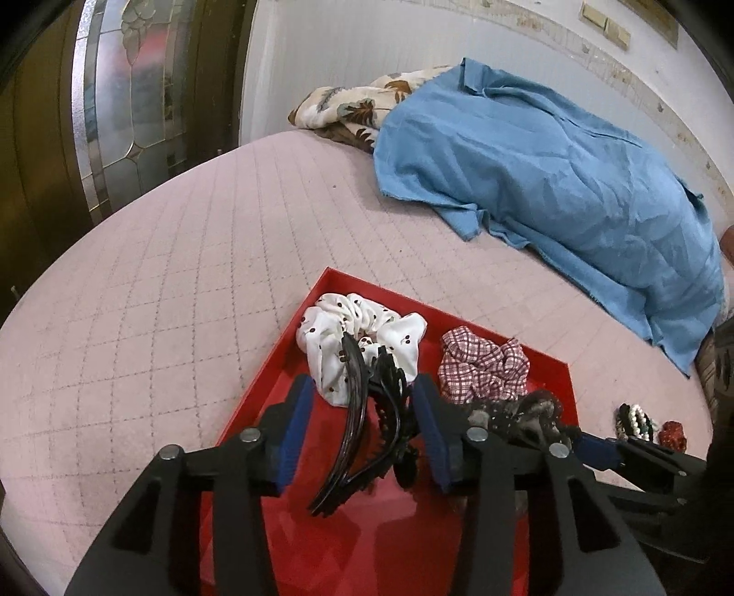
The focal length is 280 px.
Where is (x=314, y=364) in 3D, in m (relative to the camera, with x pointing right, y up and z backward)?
(-0.030, -0.035, -0.167)

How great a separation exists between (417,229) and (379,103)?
327mm

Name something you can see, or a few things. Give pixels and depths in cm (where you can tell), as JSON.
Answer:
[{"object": "glossy black toothed hair clip", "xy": [367, 422]}, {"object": "bright red tray", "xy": [275, 367], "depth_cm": 16.6}, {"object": "checked scrunchie", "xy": [482, 367], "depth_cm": 19.0}, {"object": "white dotted scrunchie", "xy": [363, 335]}]

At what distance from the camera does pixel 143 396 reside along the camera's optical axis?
0.461 ft

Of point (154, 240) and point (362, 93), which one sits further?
point (362, 93)

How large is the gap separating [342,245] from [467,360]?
7.27 inches

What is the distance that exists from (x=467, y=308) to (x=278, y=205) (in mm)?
265

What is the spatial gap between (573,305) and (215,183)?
0.588 metres

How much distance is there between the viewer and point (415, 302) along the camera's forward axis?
0.214 meters

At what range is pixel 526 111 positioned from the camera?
0.451 meters

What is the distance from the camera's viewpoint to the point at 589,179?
36.4 centimetres

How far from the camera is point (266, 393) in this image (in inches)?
6.30

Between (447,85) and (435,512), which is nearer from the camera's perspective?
(435,512)

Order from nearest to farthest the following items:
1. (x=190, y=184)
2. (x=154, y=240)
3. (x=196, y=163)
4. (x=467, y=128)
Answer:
(x=154, y=240) < (x=190, y=184) < (x=467, y=128) < (x=196, y=163)

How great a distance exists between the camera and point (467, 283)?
314 millimetres

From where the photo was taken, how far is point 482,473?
2.44 inches

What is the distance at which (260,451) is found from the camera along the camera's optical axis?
0.076 meters

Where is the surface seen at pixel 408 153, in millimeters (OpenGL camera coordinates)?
(75, 262, -426)
